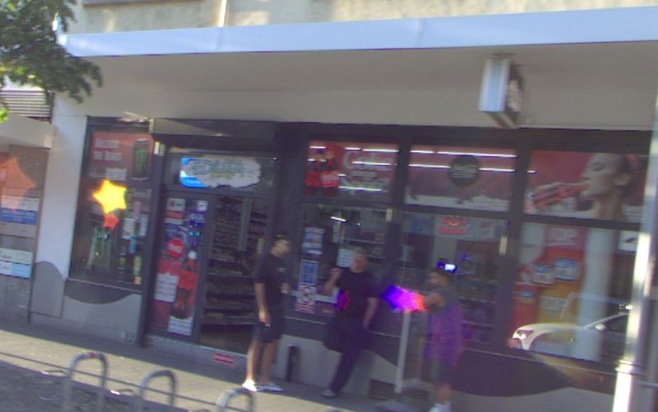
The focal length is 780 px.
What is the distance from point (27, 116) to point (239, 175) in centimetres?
419

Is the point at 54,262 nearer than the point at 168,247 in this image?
No

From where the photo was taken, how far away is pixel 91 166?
1173cm

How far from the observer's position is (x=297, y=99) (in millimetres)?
10445

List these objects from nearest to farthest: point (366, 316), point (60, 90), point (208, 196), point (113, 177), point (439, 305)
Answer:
point (60, 90) < point (439, 305) < point (366, 316) < point (208, 196) < point (113, 177)

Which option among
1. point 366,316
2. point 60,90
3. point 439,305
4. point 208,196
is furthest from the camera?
point 208,196

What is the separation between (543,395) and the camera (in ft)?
28.8

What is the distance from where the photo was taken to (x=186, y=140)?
1071 centimetres

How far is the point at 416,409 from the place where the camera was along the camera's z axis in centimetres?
876

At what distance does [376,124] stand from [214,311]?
5.19 m

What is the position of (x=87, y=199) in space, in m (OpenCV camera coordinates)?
(-3.82, -0.11, 11.93)

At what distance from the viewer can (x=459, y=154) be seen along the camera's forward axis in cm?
951

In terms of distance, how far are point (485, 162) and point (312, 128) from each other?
2.26m

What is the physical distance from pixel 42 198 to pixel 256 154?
3.98m

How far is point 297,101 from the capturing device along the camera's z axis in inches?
411

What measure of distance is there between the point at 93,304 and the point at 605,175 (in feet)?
23.6

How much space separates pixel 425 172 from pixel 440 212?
518mm

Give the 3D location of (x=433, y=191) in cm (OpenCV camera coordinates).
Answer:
(121, -15, 958)

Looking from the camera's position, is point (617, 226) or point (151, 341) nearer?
point (617, 226)

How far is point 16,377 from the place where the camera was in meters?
7.82

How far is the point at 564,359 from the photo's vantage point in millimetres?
8777

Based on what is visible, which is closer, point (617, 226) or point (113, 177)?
point (617, 226)

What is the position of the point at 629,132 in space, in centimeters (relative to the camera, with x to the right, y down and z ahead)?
(311, -72, 881)
